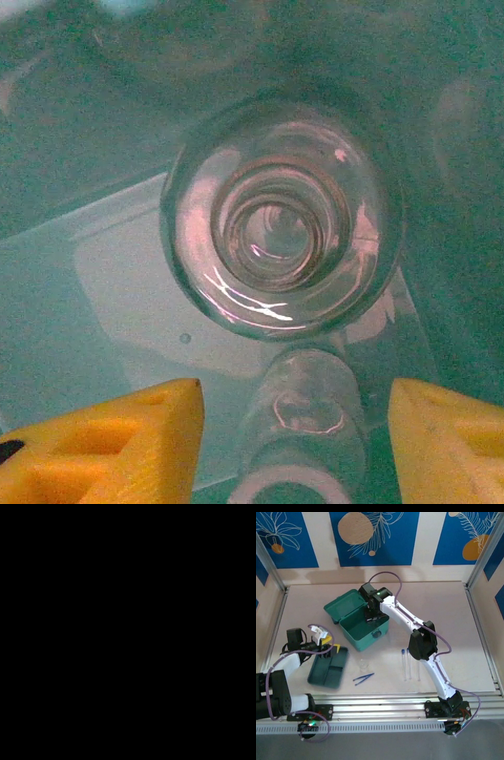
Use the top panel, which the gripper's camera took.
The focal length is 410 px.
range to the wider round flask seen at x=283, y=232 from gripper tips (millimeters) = 46
